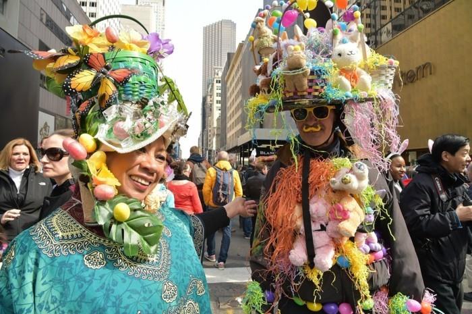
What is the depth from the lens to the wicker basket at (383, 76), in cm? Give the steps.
Opposite edges: (370, 74), (395, 74)
Actual size parallel to the image plane ≈ 15.1 cm
Size in the image = 395 - 370 = 25 px
Focal length ≈ 340 px
Depth = focal length * actual size / size in the image = 340 * 15.1 / 25 = 205.4 cm
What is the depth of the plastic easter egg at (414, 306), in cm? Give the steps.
Opposite edges: (406, 305), (421, 305)
Actual size parallel to the image plane ≈ 8.6 cm
Size in the image = 421 - 406 = 15 px
Depth = focal length * actual size / size in the image = 340 * 8.6 / 15 = 194.9 cm
